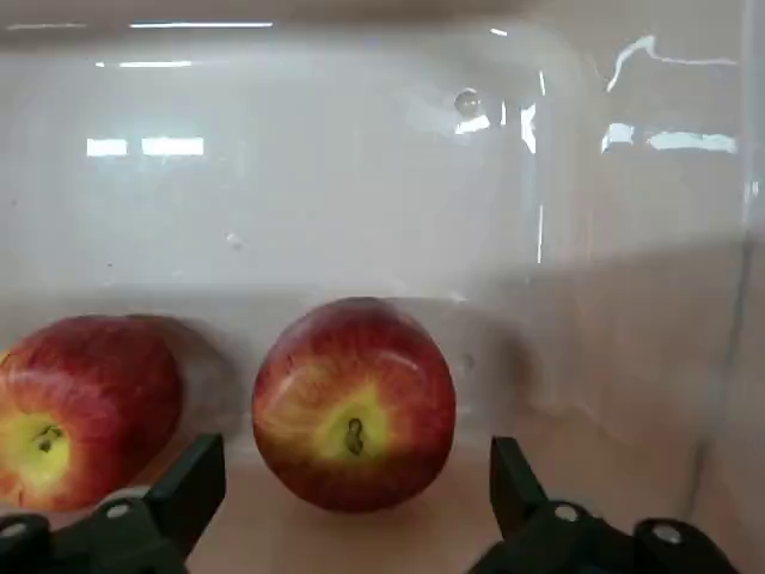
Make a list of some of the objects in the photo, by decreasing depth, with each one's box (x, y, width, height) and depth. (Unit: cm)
1. red apple: [0, 316, 183, 195], 15.5 cm
2. red apple: [252, 298, 203, 215], 14.8 cm

